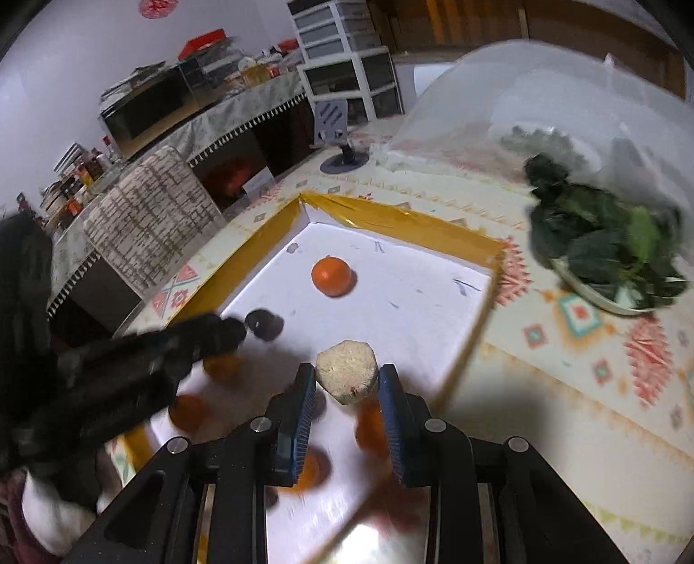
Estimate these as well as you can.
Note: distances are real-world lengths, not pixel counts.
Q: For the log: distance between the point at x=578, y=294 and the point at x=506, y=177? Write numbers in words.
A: Nineteen centimetres.
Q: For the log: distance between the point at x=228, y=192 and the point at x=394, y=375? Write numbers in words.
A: One hundred forty-three centimetres.
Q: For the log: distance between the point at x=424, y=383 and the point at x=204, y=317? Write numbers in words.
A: Sixteen centimetres.
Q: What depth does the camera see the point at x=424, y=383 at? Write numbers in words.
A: Eighteen centimetres.
